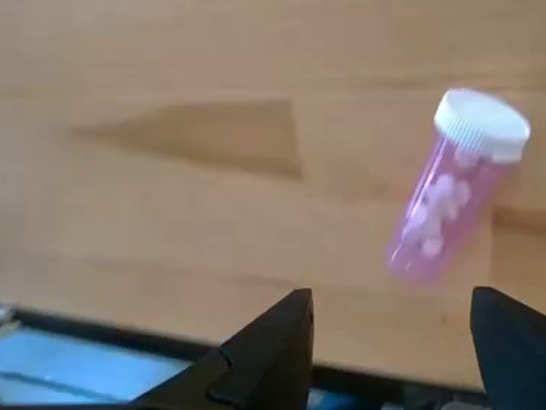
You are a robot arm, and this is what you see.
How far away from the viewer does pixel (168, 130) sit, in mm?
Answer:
about 199 mm
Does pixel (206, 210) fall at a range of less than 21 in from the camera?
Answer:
yes
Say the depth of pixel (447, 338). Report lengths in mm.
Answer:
about 184 mm
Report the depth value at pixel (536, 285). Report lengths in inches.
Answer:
about 6.0 in
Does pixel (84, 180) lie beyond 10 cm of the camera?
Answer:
yes
